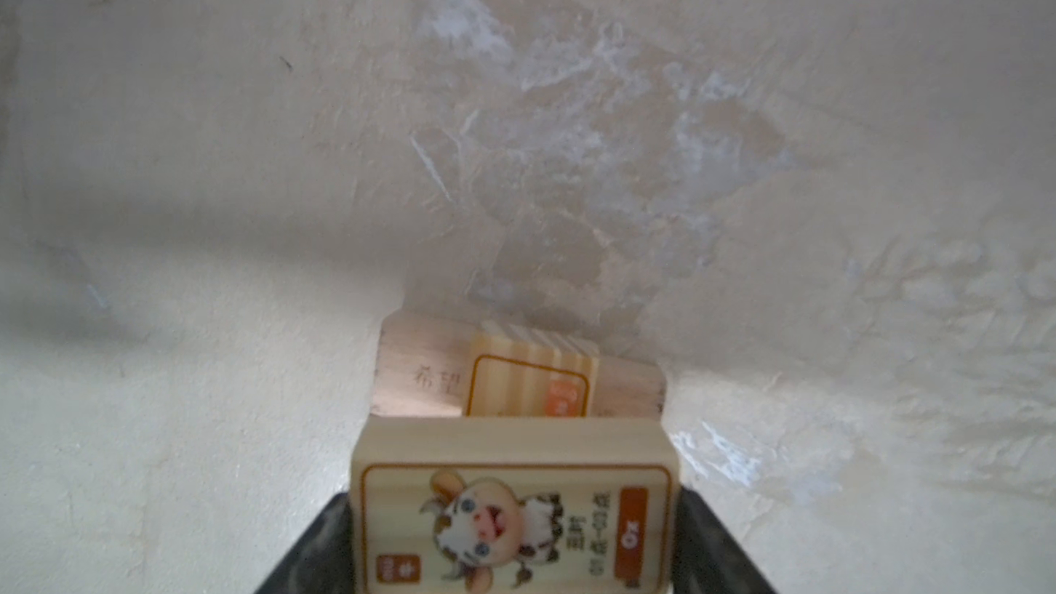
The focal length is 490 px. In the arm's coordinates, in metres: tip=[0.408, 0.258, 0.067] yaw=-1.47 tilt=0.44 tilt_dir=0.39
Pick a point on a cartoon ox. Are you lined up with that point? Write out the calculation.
Cartoon ox: pixel (494, 528)
Going straight down, the gripper lands at: (508, 528)
Error right in the image ≈ -0.002 m
Error up in the image ≈ 0.002 m
Image right, in the arm's axes = (cos(yaw), sin(yaw)) = (cos(-1.47), sin(-1.47)) = (0.101, -0.995)
Image up, in the arm's axes = (-sin(yaw), cos(yaw)) = (0.995, 0.101)
Move = error right * image right + error up * image up = -0.002 * (0.101, -0.995) + 0.002 * (0.995, 0.101) = (0.002, 0.002) m
Goal = tip + move = (0.408, 0.258) + (0.002, 0.002) = (0.410, 0.260) m
Length of the move = sqrt(0.002^2 + 0.002^2) = 0.003 m
Lined up (within 0.02 m)? 0.003 < 0.02, so yes
